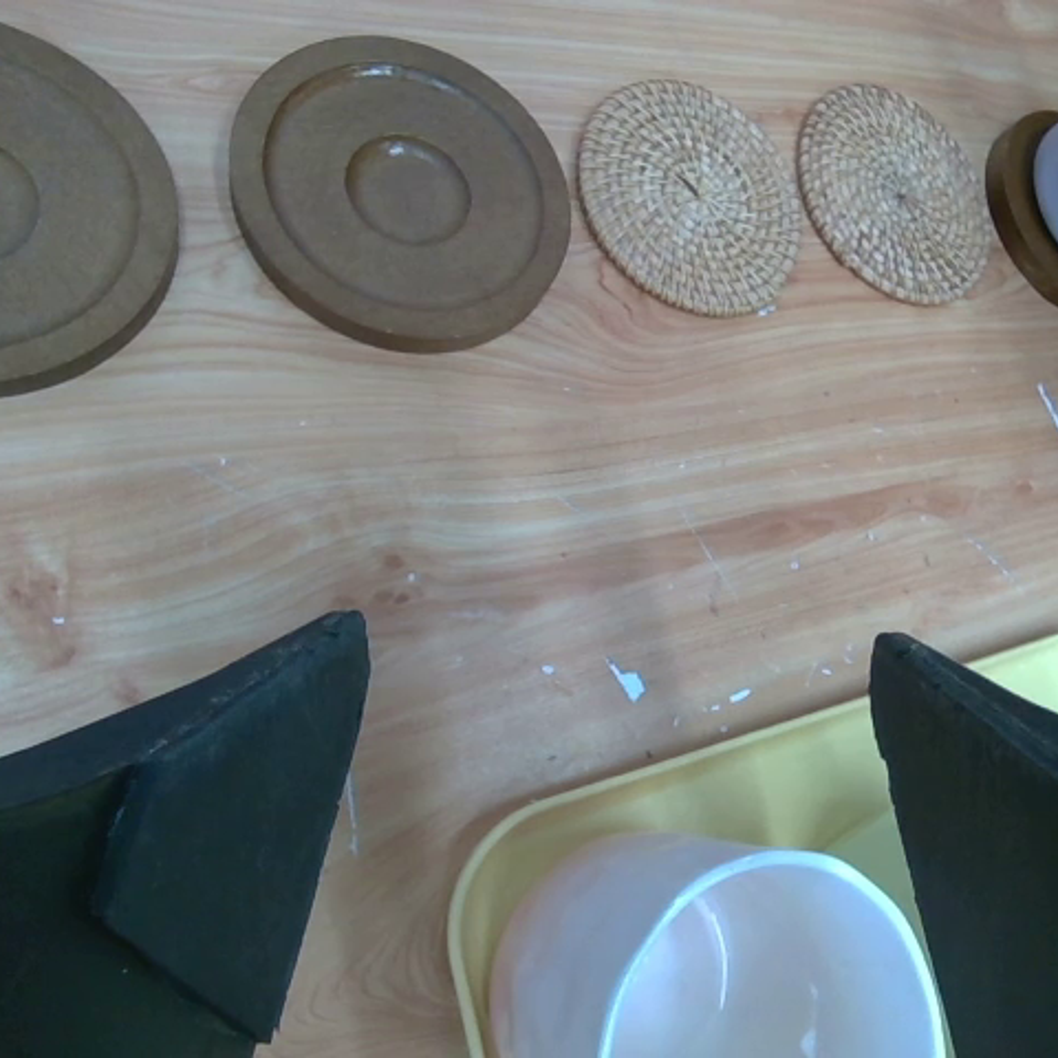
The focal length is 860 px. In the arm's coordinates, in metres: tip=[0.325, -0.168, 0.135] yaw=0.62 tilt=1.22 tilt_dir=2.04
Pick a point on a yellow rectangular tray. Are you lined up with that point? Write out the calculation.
Yellow rectangular tray: pixel (799, 783)
Going straight down, the gripper lands at: (458, 712)
Gap right in the picture ~ 0.120 m
Gap up in the picture ~ -0.016 m
Picture right, in the arm's axes = (cos(yaw), sin(yaw)) = (cos(0.62), sin(0.62)) = (0.814, 0.581)
Picture up, in the arm's axes = (-sin(yaw), cos(yaw)) = (-0.581, 0.814)
Move = gap right * picture right + gap up * picture up = 0.120 * (0.814, 0.581) + (-0.016) * (-0.581, 0.814) = (0.107, 0.057) m
Target = tip + move = (0.325, -0.168) + (0.107, 0.057) = (0.432, -0.111) m
Distance to move = sqrt(0.107**2 + 0.057**2) = 0.121 m
Lined up (within 0.02 m)? 0.121 >= 0.02, so no
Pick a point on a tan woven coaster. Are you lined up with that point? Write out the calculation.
Tan woven coaster: pixel (686, 186)
Going straight down, the gripper lands at: (458, 712)
Gap right in the picture ~ 0.068 m
Gap up in the picture ~ 0.204 m
Picture right, in the arm's axes = (cos(yaw), sin(yaw)) = (cos(0.62), sin(0.62)) = (0.814, 0.581)
Picture up, in the arm's axes = (-sin(yaw), cos(yaw)) = (-0.581, 0.814)
Move = gap right * picture right + gap up * picture up = 0.068 * (0.814, 0.581) + 0.204 * (-0.581, 0.814) = (-0.063, 0.206) m
Target = tip + move = (0.325, -0.168) + (-0.063, 0.206) = (0.262, 0.038) m
Distance to move = sqrt((-0.063)**2 + 0.206**2) = 0.215 m
Lined up (within 0.02 m)? 0.215 >= 0.02, so no
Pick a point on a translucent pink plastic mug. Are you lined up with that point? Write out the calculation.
Translucent pink plastic mug: pixel (754, 935)
Going straight down, the gripper lands at: (458, 712)
Gap right in the picture ~ 0.082 m
Gap up in the picture ~ -0.059 m
Picture right, in the arm's axes = (cos(yaw), sin(yaw)) = (cos(0.62), sin(0.62)) = (0.814, 0.581)
Picture up, in the arm's axes = (-sin(yaw), cos(yaw)) = (-0.581, 0.814)
Move = gap right * picture right + gap up * picture up = 0.082 * (0.814, 0.581) + (-0.059) * (-0.581, 0.814) = (0.101, 0.000) m
Target = tip + move = (0.325, -0.168) + (0.101, 0.000) = (0.426, -0.168) m
Distance to move = sqrt(0.101**2 + 0.000**2) = 0.101 m
Lined up (within 0.02 m)? 0.101 >= 0.02, so no
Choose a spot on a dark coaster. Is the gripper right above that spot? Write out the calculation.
Dark coaster: pixel (397, 188)
Going straight down, the gripper lands at: (458, 712)
Gap right in the picture ~ -0.038 m
Gap up in the picture ~ 0.165 m
Picture right, in the arm's axes = (cos(yaw), sin(yaw)) = (cos(0.62), sin(0.62)) = (0.814, 0.581)
Picture up, in the arm's axes = (-sin(yaw), cos(yaw)) = (-0.581, 0.814)
Move = gap right * picture right + gap up * picture up = -0.038 * (0.814, 0.581) + 0.165 * (-0.581, 0.814) = (-0.127, 0.112) m
Target = tip + move = (0.325, -0.168) + (-0.127, 0.112) = (0.198, -0.056) m
Distance to move = sqrt((-0.127)**2 + 0.112**2) = 0.169 m
Lined up (within 0.02 m)? 0.169 >= 0.02, so no
